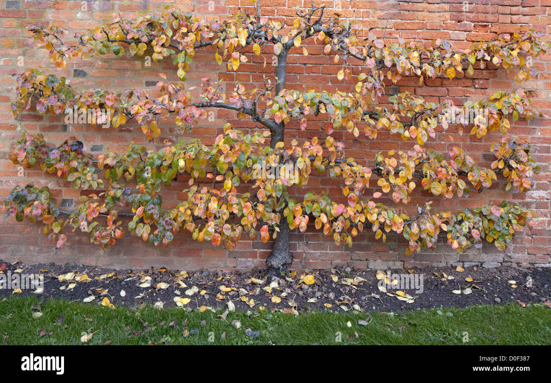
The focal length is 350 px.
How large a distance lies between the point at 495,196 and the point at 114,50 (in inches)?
141

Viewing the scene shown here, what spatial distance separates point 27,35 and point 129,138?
1228mm

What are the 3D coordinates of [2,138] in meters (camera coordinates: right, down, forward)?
(-2.41, -0.47, 3.11)

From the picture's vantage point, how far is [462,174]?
3.14 metres

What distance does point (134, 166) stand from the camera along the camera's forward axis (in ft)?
9.97

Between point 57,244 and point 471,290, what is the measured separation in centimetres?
351

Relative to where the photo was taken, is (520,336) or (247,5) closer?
(520,336)

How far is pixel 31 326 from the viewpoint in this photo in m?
2.31

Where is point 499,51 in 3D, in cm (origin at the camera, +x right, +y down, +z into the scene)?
(187, -118, 296)

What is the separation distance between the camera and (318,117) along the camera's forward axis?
10.2 feet

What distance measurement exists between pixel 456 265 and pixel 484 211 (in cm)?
56

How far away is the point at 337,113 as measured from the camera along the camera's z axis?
2582 millimetres

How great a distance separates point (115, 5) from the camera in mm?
3031

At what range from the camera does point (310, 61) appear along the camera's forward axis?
3.07m

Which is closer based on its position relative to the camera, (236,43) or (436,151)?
(236,43)

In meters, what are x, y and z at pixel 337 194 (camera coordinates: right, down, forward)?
(0.55, 0.03, 3.15)

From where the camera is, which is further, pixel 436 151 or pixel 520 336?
pixel 436 151

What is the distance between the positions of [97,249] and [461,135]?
3.44 meters

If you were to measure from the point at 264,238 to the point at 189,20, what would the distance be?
1856 millimetres

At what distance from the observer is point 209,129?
3102mm

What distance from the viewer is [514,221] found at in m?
3.08
